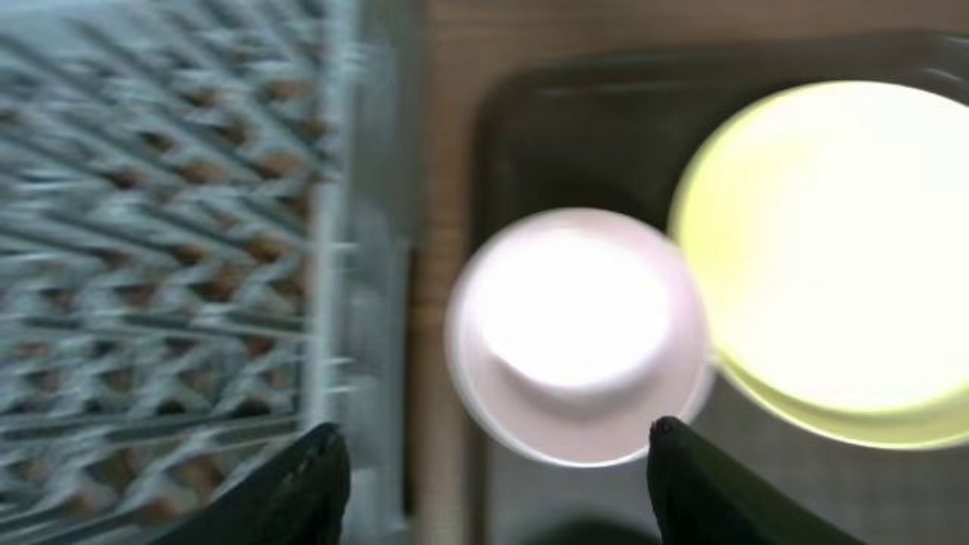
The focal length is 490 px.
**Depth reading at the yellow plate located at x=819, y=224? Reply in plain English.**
In camera coordinates, the yellow plate located at x=819, y=224 has a depth of 0.264 m.

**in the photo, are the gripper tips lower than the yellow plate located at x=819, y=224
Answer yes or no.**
Yes.

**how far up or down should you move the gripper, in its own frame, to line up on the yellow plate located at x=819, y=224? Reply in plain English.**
The gripper's vertical error to the yellow plate located at x=819, y=224, expressed in its own frame, is 0.020 m down.

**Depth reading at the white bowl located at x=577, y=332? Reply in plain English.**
In camera coordinates, the white bowl located at x=577, y=332 has a depth of 0.258 m.

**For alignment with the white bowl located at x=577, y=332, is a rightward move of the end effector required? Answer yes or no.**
Yes

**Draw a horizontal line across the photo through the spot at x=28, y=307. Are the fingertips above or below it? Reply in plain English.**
The fingertips appear below the spot at x=28, y=307 in the photo.

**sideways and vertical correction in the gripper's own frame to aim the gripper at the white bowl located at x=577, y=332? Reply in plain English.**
The in-plane displacement from the gripper axis to the white bowl located at x=577, y=332 amounts to 0.047 m right and 0.069 m down.

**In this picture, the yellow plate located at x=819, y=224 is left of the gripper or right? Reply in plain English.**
Relative to the end effector, the yellow plate located at x=819, y=224 falls on the right.

